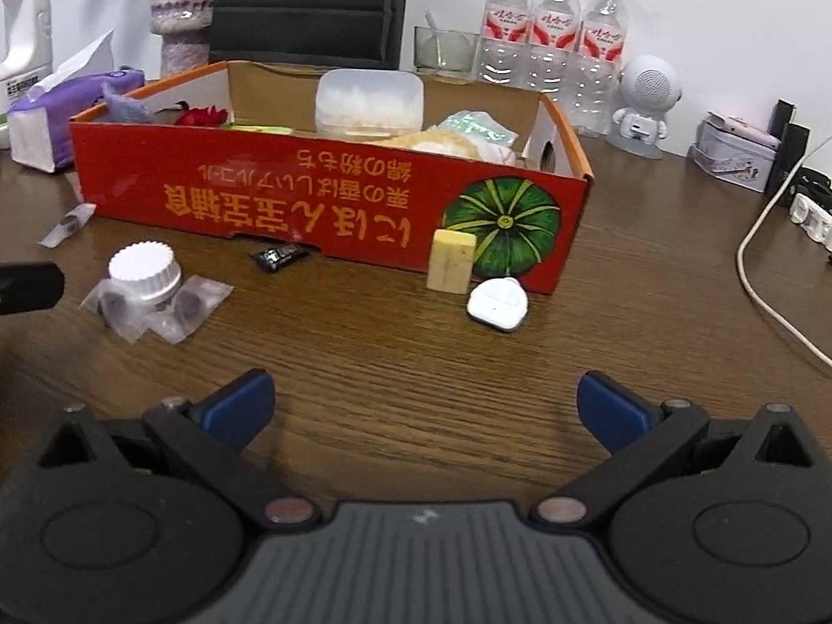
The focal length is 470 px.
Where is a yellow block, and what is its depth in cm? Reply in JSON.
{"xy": [452, 261], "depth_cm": 23.3}
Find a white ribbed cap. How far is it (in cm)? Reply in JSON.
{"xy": [142, 276], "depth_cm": 20.0}
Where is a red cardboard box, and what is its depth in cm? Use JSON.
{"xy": [326, 201], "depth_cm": 23.8}
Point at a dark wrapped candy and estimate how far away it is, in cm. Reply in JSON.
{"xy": [279, 256], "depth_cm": 24.4}
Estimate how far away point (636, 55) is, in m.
0.553
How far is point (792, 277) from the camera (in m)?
0.319
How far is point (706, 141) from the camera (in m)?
0.550
